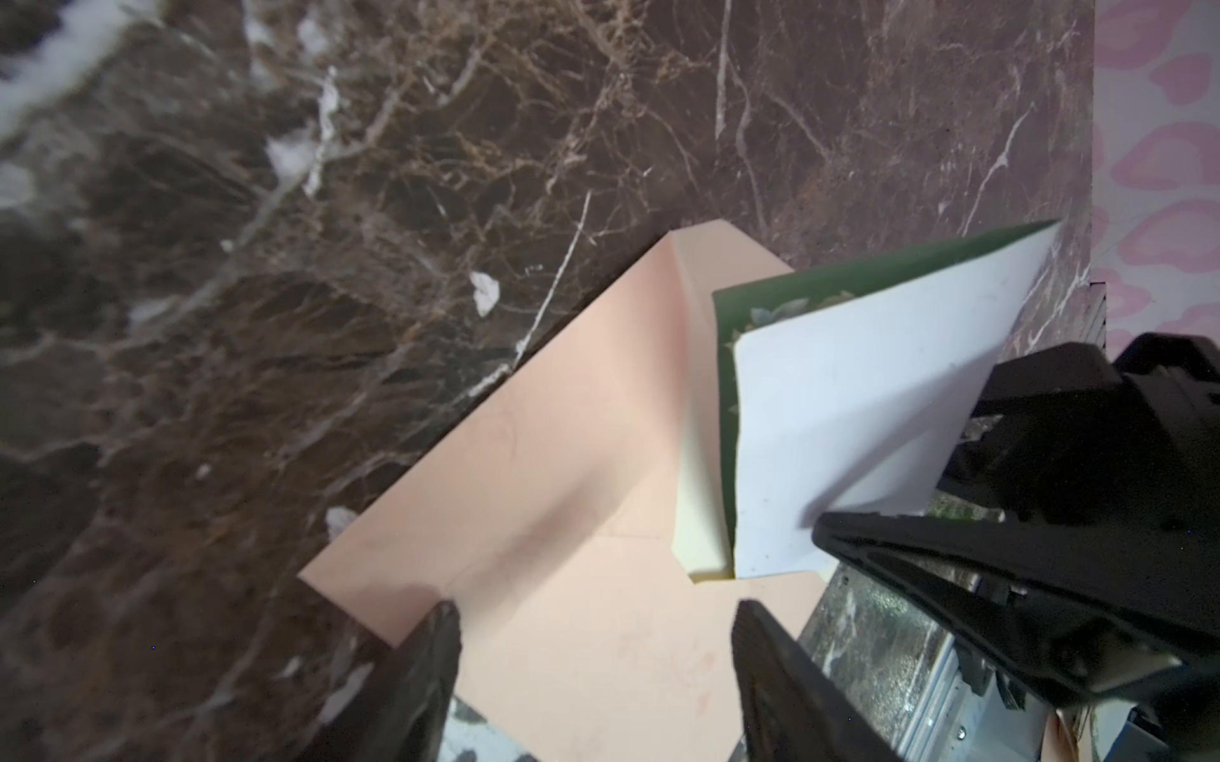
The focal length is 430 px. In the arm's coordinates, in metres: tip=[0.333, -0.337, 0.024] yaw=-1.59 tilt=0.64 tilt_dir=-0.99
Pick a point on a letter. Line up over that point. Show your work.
Letter: pixel (846, 408)
Where the gripper would land: (549, 581)
Gap right in the image: about 0.071 m
Gap up in the image: about 0.041 m
Image right, in the arm's axes = (cos(yaw), sin(yaw)) = (cos(-1.59), sin(-1.59)) = (-0.019, -1.000)
Image up, in the arm's axes = (-sin(yaw), cos(yaw)) = (1.000, -0.019)
Move = gap right * image right + gap up * image up = 0.071 * (-0.019, -1.000) + 0.041 * (1.000, -0.019) = (0.040, -0.072) m
Goal = tip + move = (0.333, -0.337) + (0.040, -0.072) = (0.373, -0.409) m
Distance to move = sqrt(0.040^2 + (-0.072)^2) = 0.082 m
Already lined up (within 0.02 m)? 0.082 >= 0.02, so no
